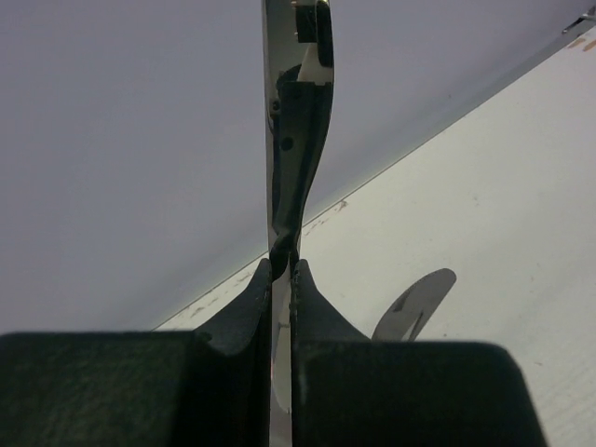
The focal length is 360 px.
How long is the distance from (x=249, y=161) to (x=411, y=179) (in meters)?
0.204

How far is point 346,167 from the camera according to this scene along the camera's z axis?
50.4 centimetres

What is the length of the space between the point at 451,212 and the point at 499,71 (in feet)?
0.878

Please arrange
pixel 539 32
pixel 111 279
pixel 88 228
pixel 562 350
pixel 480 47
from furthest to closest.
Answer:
pixel 539 32
pixel 480 47
pixel 111 279
pixel 88 228
pixel 562 350

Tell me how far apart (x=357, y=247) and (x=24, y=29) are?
0.362 metres

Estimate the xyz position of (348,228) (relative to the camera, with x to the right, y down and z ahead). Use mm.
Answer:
(56, 3, 451)

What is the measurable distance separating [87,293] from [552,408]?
0.488 m

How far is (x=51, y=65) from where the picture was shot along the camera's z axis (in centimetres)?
29.5

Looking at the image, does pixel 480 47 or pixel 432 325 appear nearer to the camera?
pixel 432 325

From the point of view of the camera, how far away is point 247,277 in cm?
46.3

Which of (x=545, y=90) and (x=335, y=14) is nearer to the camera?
(x=335, y=14)

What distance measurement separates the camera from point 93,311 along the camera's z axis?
18.20 inches

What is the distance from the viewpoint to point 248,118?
1.310 ft

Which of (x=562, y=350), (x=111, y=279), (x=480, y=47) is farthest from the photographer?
(x=480, y=47)

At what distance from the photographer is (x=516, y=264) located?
34.7 centimetres

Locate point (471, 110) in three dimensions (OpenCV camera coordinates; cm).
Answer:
(23.2, -16.0, 49.8)

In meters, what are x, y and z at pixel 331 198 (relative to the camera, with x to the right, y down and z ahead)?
(0.038, -0.038, 0.496)

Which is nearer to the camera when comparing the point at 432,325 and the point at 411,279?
the point at 432,325

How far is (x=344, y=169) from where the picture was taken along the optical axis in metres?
0.504

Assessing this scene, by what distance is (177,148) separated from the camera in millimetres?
384

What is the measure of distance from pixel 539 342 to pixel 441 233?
14.0 centimetres

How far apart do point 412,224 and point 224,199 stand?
0.227m

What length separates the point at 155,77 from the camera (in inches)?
13.17
